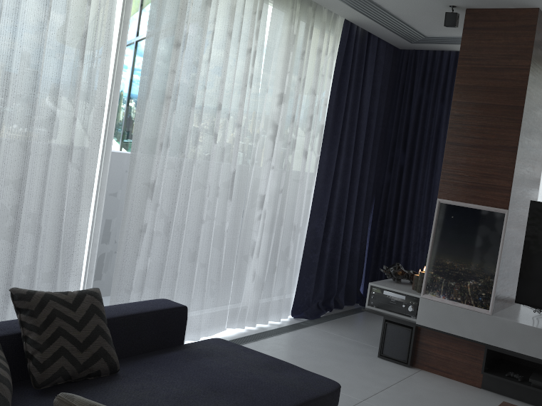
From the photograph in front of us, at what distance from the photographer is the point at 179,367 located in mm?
2902

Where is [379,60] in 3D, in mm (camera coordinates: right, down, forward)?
(1017, -1335, 5814)

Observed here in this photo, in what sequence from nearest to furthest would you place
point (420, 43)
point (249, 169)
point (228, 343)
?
point (228, 343) < point (249, 169) < point (420, 43)

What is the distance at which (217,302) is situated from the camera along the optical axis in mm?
4459

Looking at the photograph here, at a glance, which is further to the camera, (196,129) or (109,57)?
(196,129)

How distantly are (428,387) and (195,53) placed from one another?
259cm

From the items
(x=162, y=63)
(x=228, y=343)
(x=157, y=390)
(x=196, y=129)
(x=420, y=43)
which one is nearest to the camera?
(x=157, y=390)

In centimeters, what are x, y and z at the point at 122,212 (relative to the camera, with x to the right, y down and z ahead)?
(-92, 6, 395)

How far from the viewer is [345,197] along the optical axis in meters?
5.64

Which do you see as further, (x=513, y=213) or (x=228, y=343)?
(x=513, y=213)

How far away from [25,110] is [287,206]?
7.92 ft

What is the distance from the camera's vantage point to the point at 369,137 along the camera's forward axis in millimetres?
5879

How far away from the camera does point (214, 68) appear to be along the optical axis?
4.09 meters

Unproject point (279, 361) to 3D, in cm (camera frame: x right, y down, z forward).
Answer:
(5, 81, 326)

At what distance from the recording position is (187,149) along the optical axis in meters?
4.03

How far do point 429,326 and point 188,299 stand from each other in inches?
65.2

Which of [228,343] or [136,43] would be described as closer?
[228,343]

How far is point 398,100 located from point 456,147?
73.0 inches

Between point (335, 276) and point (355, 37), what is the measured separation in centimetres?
214

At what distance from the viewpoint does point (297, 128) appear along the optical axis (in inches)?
194

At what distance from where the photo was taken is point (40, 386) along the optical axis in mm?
2440

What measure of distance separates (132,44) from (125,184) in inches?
33.6

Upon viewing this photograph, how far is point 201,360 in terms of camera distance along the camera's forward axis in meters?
3.06
